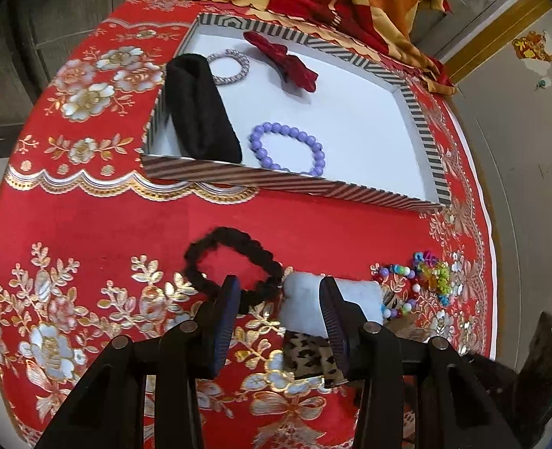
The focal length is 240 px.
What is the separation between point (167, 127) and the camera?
7.00 inches

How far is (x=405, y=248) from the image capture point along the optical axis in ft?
0.777

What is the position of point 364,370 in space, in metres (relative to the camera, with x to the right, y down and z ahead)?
(0.029, 0.048, 0.063)

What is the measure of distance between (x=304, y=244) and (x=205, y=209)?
0.279ft

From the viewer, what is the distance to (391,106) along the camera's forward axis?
0.308 metres

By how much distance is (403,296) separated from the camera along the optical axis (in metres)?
0.219

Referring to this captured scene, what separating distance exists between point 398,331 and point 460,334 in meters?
0.190

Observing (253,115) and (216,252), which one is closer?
(216,252)

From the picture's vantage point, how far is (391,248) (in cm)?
22.9

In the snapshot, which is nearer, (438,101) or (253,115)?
(253,115)

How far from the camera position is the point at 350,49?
33.4 cm

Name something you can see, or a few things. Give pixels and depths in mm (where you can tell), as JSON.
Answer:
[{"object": "striped tray", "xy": [282, 178], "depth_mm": 172}, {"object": "black headband", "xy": [201, 111], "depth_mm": 144}, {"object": "dark red bow", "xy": [282, 60], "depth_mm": 221}, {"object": "silver bracelet", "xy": [230, 66]}, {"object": "purple bead bracelet", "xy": [287, 149]}, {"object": "white fluffy band", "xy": [304, 304]}]

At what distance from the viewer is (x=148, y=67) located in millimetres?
192

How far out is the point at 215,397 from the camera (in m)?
0.139

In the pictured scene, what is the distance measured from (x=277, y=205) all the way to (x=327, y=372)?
0.451ft

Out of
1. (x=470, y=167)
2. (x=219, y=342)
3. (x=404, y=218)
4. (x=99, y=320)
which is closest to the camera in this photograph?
(x=219, y=342)

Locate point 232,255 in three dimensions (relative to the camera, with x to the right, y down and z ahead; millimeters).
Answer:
(-33, 23, 173)

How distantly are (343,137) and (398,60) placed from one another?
376 mm
